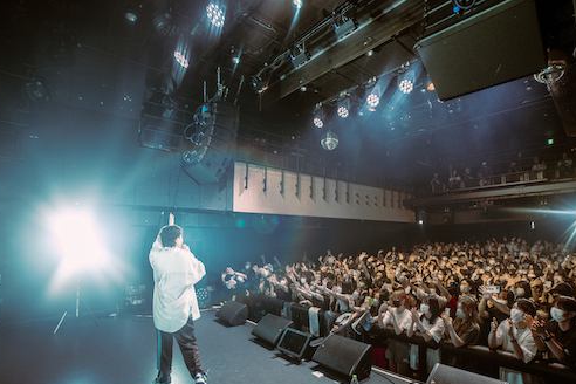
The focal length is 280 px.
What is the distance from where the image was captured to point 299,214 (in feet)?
29.2

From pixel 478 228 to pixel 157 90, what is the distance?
13731mm

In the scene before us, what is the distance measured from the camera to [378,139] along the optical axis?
11366 millimetres

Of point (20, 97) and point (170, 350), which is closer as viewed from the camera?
point (170, 350)

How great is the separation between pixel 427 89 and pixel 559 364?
5.29 m

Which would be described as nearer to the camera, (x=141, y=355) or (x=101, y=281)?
(x=141, y=355)

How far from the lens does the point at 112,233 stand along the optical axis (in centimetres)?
714

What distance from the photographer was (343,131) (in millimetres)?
10601

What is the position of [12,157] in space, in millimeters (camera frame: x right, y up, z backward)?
(-5139, 612, -6075)

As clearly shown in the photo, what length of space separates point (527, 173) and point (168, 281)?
1261cm

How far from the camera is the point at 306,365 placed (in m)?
3.26

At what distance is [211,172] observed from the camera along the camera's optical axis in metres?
6.49

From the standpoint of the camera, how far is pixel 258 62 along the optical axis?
657 cm

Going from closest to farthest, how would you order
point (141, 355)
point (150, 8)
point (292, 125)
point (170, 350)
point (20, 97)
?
point (170, 350)
point (141, 355)
point (150, 8)
point (20, 97)
point (292, 125)

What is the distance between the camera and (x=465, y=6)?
1964mm

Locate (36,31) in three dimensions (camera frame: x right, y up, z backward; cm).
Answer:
(-434, 278, -575)

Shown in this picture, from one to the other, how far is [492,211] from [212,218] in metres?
12.0

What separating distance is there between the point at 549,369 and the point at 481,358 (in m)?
0.53

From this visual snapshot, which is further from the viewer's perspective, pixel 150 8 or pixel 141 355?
pixel 150 8

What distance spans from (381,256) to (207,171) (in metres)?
8.49

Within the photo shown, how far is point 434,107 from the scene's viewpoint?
7631 millimetres

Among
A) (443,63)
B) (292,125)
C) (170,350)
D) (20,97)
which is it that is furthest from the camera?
(292,125)

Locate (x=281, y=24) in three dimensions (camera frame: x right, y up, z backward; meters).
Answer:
(-0.07, 2.92, -5.25)
